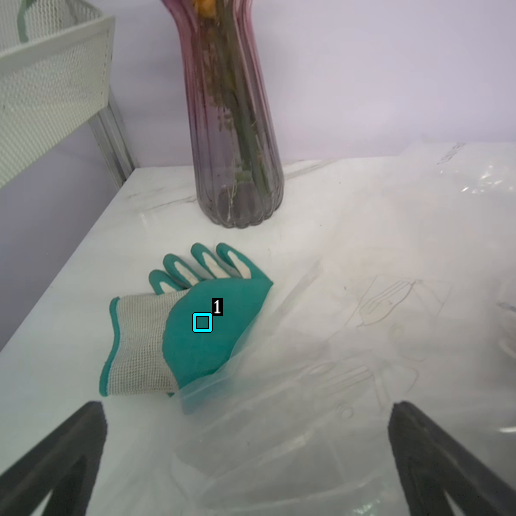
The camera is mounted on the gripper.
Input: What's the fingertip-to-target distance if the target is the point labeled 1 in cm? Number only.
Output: 13.8
